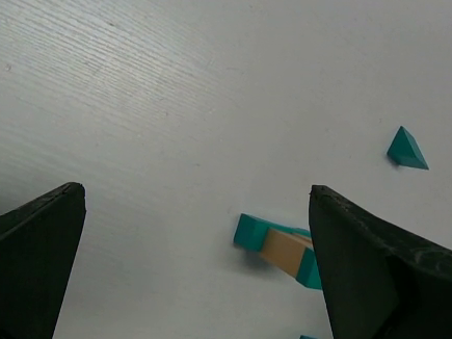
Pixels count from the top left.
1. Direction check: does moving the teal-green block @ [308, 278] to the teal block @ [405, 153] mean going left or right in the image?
right
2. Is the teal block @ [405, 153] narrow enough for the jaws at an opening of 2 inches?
Yes
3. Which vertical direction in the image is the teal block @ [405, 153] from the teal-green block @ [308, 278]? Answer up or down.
up
